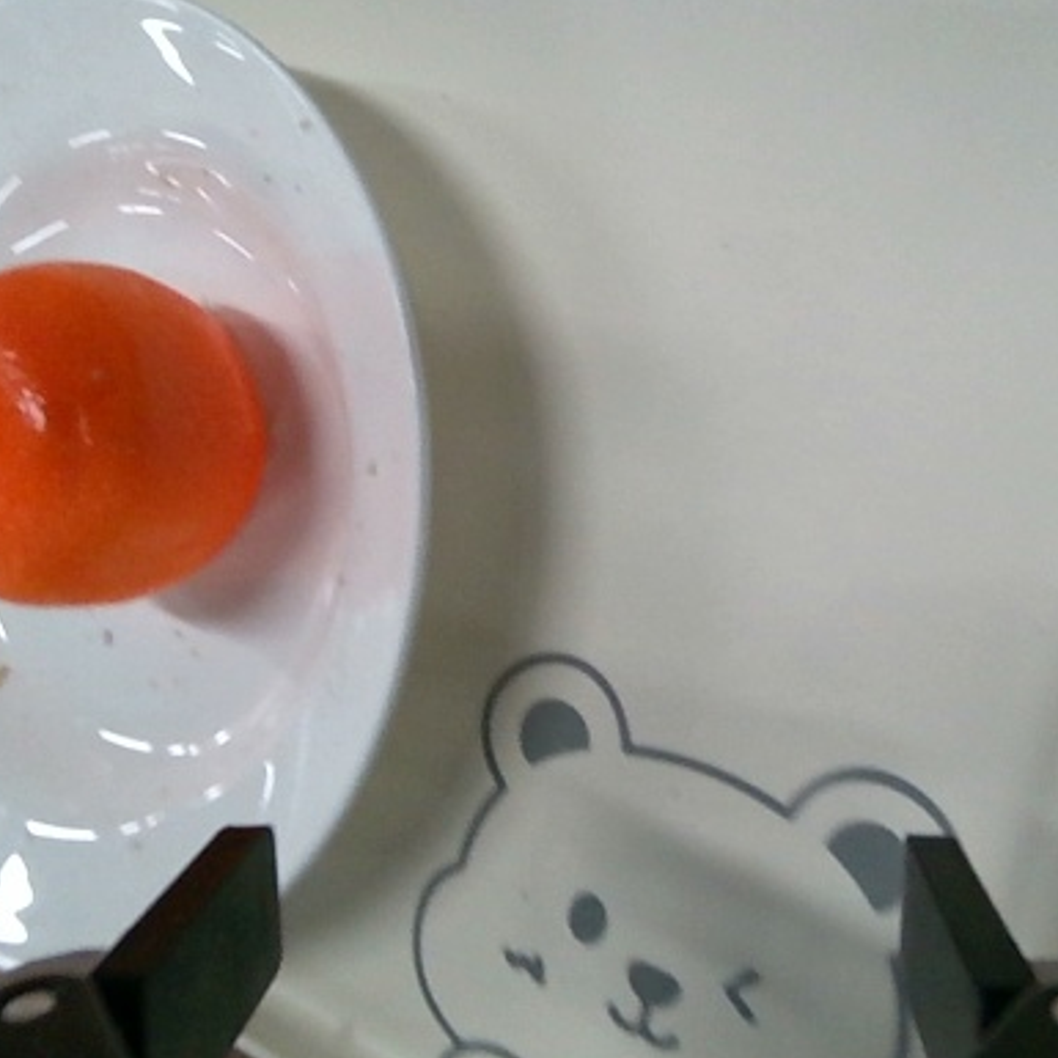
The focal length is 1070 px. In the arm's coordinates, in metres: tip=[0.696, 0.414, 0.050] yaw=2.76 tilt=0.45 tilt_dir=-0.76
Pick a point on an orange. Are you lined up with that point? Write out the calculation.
Orange: at (72, 424)
Spot straight below the gripper: (715, 784)
Error right in the picture ≈ -0.111 m
Error up in the picture ≈ 0.072 m
Picture right, in the arm's axes = (cos(yaw), sin(yaw)) = (cos(2.76), sin(2.76)) = (-0.928, 0.372)
Picture up, in the arm's axes = (-sin(yaw), cos(yaw)) = (-0.372, -0.928)
Move = error right × picture right + error up × picture up = -0.111 × (-0.928, 0.372) + 0.072 × (-0.372, -0.928) = (0.076, -0.108) m
Goal = tip + move = (0.696, 0.414) + (0.076, -0.108) = (0.772, 0.306) m
Distance to move = √(0.076² + (-0.108)²) = 0.132 m
Lined up (within 0.02 m)? 0.132 ≥ 0.02, so no
